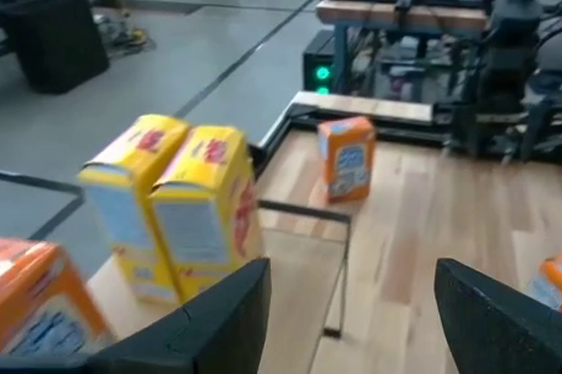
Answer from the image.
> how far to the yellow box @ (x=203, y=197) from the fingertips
About 13.3 centimeters
